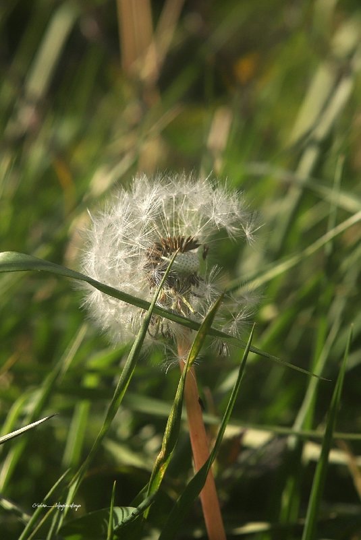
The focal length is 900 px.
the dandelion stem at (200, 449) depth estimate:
0.220 metres
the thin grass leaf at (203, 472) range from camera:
0.209 metres
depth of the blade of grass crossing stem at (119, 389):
0.211 metres
